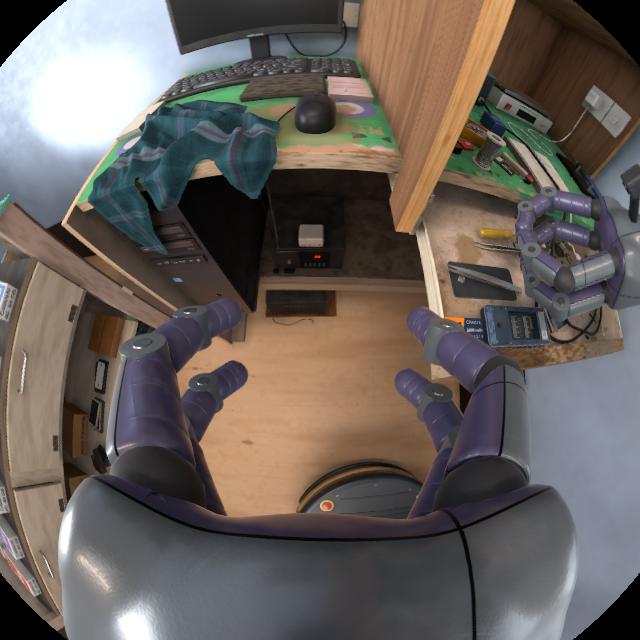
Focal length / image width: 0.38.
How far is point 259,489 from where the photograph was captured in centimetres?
89.9

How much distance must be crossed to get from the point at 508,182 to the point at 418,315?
0.296 meters

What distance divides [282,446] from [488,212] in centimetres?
107.0

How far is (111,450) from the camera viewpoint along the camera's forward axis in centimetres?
3.5

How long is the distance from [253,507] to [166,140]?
4.215 ft

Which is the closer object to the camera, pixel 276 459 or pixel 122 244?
pixel 122 244

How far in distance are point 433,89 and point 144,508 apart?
0.271 metres

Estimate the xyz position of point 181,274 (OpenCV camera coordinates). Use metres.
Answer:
(-0.345, -0.113, 0.538)

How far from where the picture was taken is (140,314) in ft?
2.591

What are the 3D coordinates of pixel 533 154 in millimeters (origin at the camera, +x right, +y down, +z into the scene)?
(388, -301, 251)

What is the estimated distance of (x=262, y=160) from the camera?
223 millimetres

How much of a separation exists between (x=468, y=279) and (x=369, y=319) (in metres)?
0.880

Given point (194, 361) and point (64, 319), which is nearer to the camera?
point (64, 319)

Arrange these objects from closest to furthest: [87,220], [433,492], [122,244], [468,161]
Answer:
1. [433,492]
2. [468,161]
3. [87,220]
4. [122,244]

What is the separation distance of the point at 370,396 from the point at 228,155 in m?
1.021

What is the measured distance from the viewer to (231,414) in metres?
0.999

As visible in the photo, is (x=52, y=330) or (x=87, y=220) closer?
(x=87, y=220)

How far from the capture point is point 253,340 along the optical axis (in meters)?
1.100

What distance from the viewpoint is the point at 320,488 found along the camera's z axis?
759 millimetres

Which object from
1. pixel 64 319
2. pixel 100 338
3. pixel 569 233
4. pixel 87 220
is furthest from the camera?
pixel 100 338

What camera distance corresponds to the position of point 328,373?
3.483ft

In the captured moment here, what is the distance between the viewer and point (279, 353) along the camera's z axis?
3.560ft

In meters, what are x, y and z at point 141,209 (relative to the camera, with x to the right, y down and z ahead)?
(-0.261, -0.162, 0.268)
